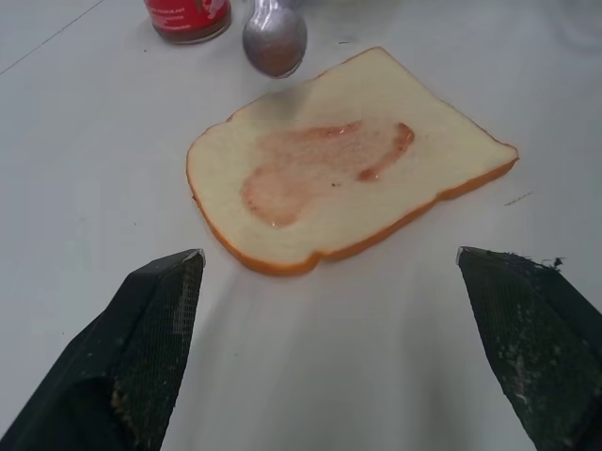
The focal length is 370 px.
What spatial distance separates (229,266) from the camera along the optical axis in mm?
165

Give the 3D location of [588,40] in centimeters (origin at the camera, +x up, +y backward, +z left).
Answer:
(11.8, -22.7, -17.9)

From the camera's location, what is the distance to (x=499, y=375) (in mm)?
83

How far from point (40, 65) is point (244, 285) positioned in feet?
0.81

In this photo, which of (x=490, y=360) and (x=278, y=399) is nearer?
(x=490, y=360)

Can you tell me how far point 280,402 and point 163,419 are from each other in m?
0.07

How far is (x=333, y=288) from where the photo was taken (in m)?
0.15

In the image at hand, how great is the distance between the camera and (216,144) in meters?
0.20

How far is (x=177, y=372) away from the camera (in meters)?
0.08

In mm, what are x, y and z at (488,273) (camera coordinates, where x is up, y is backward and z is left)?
(-10, -86, -44)

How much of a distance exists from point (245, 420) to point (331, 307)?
52 millimetres

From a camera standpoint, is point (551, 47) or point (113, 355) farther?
point (551, 47)

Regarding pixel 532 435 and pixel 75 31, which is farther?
pixel 75 31

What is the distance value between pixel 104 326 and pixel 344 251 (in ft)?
0.35

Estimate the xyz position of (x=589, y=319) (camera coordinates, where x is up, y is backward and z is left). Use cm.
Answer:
(-1.5, -6.2, -4.9)

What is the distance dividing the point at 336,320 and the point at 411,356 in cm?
3.1

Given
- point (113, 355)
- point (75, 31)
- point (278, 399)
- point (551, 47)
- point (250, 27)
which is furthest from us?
point (75, 31)

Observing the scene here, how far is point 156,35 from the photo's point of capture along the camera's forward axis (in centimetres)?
27.8

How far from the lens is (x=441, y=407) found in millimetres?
123

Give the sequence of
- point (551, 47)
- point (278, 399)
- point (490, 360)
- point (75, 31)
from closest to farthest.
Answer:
point (490, 360) < point (278, 399) < point (551, 47) < point (75, 31)

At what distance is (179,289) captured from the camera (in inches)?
3.32

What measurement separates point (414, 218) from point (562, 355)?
0.11 metres

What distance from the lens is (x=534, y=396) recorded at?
70mm
